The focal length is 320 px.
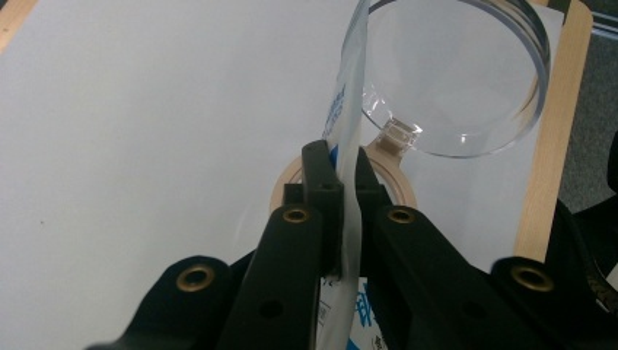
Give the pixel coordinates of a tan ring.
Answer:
(279,191)

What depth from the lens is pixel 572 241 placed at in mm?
339

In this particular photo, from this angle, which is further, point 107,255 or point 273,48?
point 273,48

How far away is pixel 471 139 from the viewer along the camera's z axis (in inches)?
5.54

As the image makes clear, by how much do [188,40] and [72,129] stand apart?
0.443 feet

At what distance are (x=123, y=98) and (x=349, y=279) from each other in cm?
29.2

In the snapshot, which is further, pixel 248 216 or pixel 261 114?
pixel 261 114

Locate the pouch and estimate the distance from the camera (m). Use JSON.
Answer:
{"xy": [350, 131], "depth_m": 0.096}

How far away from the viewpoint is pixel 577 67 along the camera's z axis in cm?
30.4

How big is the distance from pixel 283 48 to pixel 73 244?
0.250 meters

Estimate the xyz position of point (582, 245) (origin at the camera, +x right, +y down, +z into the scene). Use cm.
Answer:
(29.1, 7.5, 33.1)

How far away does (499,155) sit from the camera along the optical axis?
0.276 meters

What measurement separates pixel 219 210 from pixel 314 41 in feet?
0.596

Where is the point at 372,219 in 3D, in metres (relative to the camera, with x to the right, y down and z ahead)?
(0.018, 0.012, 0.086)

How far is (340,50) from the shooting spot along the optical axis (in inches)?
11.83

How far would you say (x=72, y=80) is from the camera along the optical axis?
297 millimetres

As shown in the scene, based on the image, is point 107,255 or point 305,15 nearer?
point 107,255

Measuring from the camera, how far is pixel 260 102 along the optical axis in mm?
288

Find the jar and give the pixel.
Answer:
(468, 80)

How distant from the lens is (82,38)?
12.18 inches
